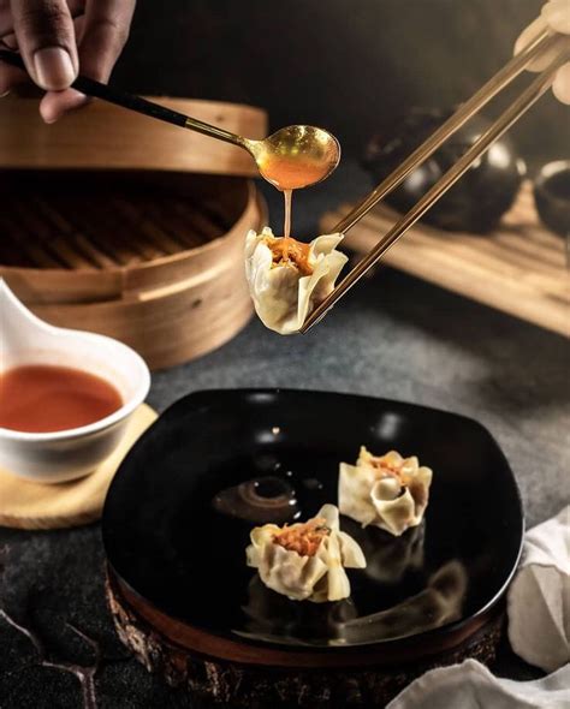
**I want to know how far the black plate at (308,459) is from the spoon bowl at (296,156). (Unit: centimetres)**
approximately 18.4 centimetres

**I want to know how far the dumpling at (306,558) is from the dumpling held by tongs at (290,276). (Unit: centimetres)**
approximately 12.1 centimetres

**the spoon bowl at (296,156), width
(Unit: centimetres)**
approximately 3.6 centimetres

